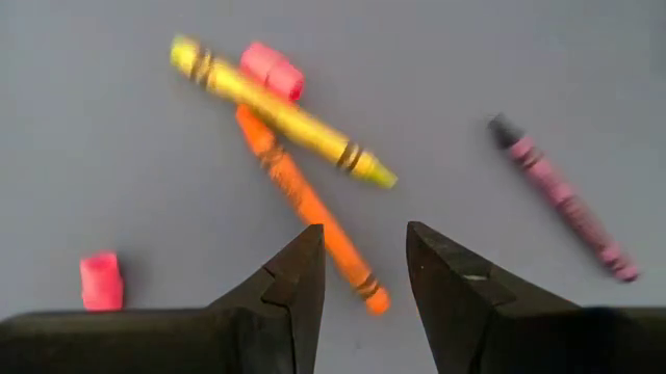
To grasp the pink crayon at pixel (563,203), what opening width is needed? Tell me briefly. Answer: About 1.0 centimetres, judging by the image.
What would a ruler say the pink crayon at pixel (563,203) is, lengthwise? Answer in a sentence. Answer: It measures roughly 9.6 centimetres.
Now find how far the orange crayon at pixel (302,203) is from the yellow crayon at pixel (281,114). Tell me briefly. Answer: Looks like 3.4 centimetres.
